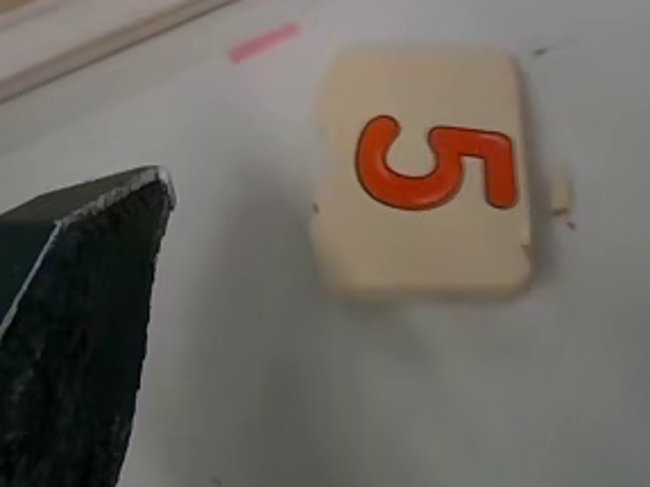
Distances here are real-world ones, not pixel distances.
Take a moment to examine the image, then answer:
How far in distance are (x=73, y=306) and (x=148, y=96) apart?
5.8cm

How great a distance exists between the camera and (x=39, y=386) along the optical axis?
7.1cm

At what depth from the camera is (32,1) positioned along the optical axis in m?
0.133

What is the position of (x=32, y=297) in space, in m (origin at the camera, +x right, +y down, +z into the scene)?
(-0.022, 0.004, 0.070)

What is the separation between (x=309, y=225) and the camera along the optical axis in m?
0.117

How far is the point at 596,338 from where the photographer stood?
0.354 feet

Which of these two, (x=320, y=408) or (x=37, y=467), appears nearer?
(x=37, y=467)

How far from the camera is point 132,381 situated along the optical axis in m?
0.093

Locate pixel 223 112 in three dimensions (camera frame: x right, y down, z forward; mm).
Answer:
(-14, -19, 126)

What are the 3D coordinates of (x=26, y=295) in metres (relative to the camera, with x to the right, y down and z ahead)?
(-0.022, 0.004, 0.069)

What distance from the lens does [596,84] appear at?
12.2 centimetres

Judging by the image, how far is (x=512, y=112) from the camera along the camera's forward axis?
0.118m

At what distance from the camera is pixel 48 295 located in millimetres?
72

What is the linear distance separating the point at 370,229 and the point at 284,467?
3.0cm

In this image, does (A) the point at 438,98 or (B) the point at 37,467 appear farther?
(A) the point at 438,98

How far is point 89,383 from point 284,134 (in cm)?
5.3

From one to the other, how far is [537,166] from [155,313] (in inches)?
2.10

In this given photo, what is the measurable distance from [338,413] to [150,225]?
1.22 inches

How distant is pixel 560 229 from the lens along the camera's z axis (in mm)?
114
